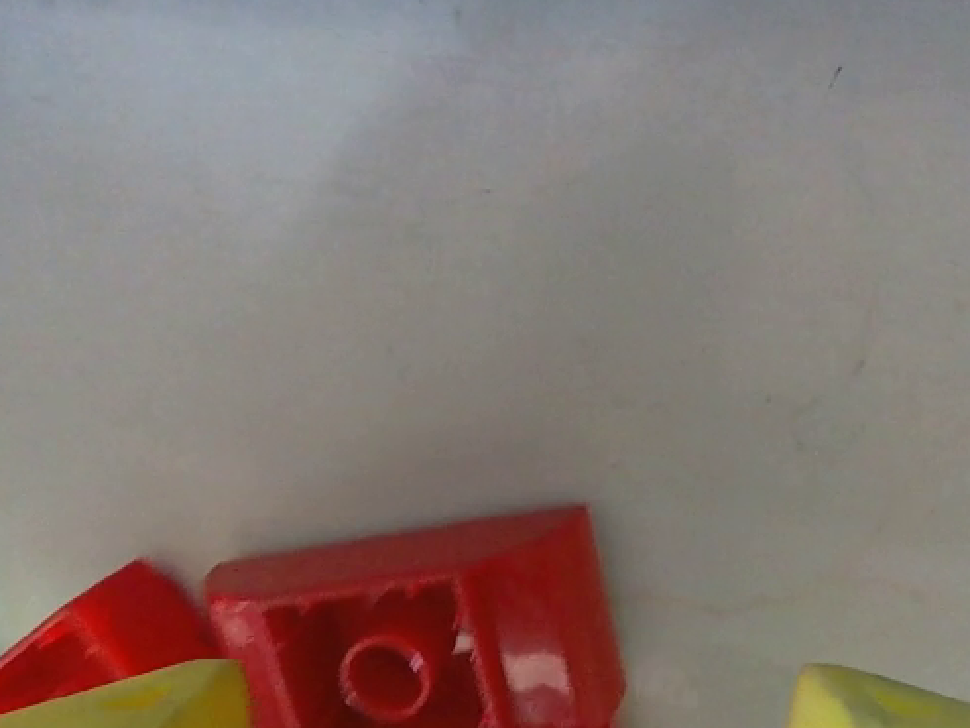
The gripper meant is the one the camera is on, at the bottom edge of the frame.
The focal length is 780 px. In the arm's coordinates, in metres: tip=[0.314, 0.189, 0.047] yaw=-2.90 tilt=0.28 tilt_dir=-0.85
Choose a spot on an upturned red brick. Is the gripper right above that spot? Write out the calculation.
Upturned red brick: at (416, 679)
Going straight down, the gripper lands at: (534, 642)
Error right in the picture ≈ -0.017 m
Error up in the picture ≈ -0.008 m
Picture right, in the arm's axes = (cos(yaw), sin(yaw)) = (cos(-2.90), sin(-2.90)) = (-0.971, -0.239)
Picture up, in the arm's axes = (-sin(yaw), cos(yaw)) = (0.239, -0.971)
Move = error right × picture right + error up × picture up = -0.017 × (-0.971, -0.239) + (-0.008) × (0.239, -0.971) = (0.015, 0.012) m
New position = tip + move = (0.314, 0.189) + (0.015, 0.012) = (0.329, 0.201) m
Distance to move = √(0.015² + 0.012²) = 0.019 m
Lined up (within 0.02 m)? 0.019 < 0.02, so yes
